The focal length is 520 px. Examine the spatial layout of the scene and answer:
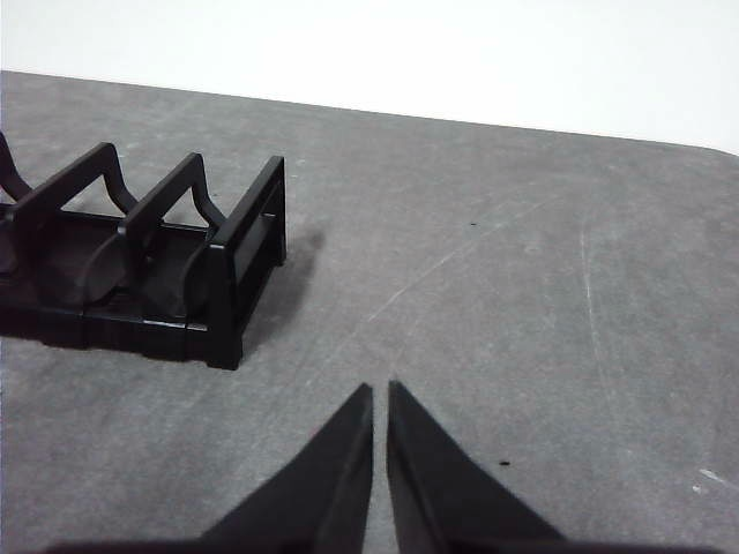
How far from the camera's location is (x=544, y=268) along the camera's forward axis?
407 millimetres

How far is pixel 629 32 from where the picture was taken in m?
0.632

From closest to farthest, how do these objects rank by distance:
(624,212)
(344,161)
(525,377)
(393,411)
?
(393,411), (525,377), (624,212), (344,161)

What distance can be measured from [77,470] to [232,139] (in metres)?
0.417

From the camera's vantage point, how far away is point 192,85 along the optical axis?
0.700m

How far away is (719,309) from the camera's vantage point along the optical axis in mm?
381

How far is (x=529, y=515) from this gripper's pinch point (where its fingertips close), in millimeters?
56

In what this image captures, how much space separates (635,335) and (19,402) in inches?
14.11

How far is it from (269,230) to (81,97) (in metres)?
0.461

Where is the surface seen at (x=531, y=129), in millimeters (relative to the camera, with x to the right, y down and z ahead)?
(205, -195, 700)

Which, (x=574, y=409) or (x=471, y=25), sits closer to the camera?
(x=574, y=409)

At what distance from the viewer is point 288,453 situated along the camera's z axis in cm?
24.7

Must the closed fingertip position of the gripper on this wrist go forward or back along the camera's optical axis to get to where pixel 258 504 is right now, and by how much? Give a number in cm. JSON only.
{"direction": "back", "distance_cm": 4.9}

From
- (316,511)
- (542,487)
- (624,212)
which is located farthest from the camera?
(624,212)

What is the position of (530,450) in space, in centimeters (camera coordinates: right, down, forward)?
(7.6, 8.8, 26.1)

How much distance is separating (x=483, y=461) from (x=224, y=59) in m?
0.619

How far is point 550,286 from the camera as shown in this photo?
385 millimetres

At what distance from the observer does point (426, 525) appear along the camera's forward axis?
0.074 metres

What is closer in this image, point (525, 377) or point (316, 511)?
point (316, 511)

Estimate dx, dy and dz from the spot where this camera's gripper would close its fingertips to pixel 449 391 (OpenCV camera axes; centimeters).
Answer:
(3.8, 3.5, 16.5)

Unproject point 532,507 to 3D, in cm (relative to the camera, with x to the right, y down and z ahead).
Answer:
(6.9, 10.4, 23.4)

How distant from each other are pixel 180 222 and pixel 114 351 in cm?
15.1

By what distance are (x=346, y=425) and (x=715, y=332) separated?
0.350m

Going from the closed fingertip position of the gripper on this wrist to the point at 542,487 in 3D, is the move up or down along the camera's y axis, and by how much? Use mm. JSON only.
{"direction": "down", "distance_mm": 69}

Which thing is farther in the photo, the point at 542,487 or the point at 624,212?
the point at 624,212

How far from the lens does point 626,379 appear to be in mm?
310

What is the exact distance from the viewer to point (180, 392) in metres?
0.271
